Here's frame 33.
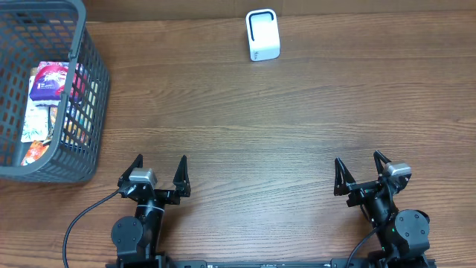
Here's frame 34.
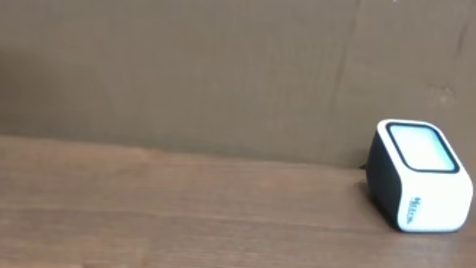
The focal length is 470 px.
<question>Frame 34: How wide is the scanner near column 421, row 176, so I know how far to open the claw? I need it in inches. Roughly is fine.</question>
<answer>5 inches</answer>
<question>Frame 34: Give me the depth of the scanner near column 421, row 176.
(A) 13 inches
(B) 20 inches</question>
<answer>B</answer>
